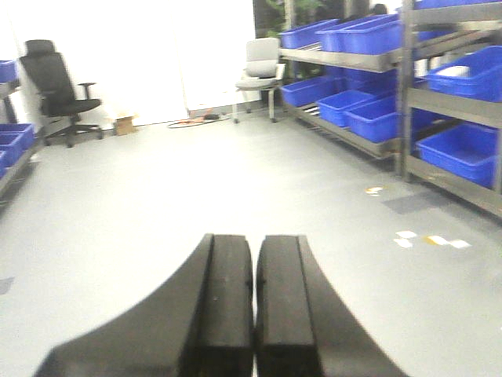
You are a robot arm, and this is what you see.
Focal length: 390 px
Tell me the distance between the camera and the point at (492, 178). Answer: 1.80 m
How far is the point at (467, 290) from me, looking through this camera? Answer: 1.39 m
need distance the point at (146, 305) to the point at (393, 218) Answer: 2.04 m
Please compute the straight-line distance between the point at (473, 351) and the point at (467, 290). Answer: 0.30 m
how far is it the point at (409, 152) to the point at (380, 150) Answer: 0.19 m
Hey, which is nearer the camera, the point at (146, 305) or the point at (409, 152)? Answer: the point at (146, 305)
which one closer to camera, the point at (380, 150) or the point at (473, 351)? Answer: the point at (473, 351)
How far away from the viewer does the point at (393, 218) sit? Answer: 1.95 m
